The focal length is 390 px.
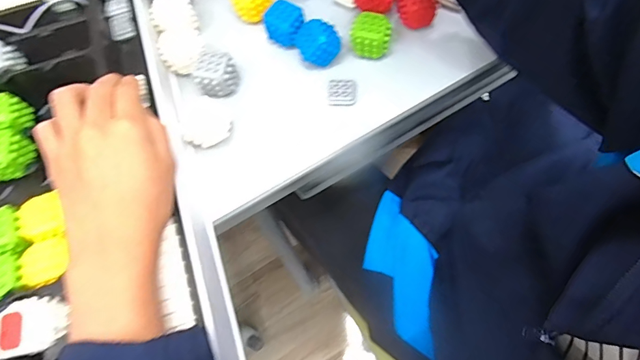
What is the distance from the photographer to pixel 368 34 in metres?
0.367

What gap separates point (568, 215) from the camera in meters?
0.351

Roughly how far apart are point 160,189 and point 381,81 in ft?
0.740

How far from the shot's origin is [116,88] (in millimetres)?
311

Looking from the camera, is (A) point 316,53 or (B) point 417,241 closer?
(A) point 316,53

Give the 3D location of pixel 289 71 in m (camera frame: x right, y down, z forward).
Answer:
(-0.030, -0.109, 0.398)

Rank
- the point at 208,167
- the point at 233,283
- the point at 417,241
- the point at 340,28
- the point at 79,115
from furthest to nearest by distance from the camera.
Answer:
the point at 233,283 > the point at 417,241 > the point at 340,28 > the point at 208,167 > the point at 79,115

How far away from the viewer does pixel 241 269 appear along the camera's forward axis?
94.4 cm

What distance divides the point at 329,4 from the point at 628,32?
29.9 cm

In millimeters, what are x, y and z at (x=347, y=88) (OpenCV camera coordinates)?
(27, -88, 375)

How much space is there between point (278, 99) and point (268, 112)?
1.7 centimetres

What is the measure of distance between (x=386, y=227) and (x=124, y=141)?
30.6 cm

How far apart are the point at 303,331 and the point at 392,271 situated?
0.510 m

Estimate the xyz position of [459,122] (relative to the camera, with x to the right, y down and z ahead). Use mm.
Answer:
(204, -84, 552)

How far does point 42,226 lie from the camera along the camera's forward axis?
0.321 m

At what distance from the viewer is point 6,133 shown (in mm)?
358

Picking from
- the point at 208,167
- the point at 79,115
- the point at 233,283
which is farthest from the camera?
the point at 233,283

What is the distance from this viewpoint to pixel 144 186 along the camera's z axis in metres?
0.277

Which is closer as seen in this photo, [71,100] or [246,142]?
[71,100]

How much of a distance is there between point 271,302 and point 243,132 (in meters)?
0.638

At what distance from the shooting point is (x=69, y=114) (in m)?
0.295

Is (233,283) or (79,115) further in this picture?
(233,283)

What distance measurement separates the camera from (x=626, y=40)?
21.1 centimetres
